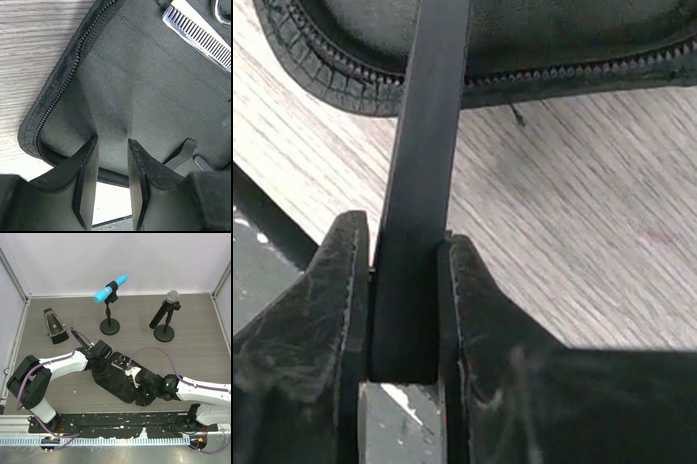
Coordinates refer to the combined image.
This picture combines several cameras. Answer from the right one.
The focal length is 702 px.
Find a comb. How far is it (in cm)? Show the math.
Pixel: (447, 17)
Edges: (407, 75), (464, 80)
Size in pixels = sqrt((464 - 407)^2 + (80 - 75)^2) = 57 px
True size ≈ 1.0 cm
Depth = focal length * true size / size in pixels = 702 * 1.0 / 57 = 12.3 cm
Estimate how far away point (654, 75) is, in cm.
14.0
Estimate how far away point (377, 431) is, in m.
0.074
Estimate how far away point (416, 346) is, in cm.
11.5
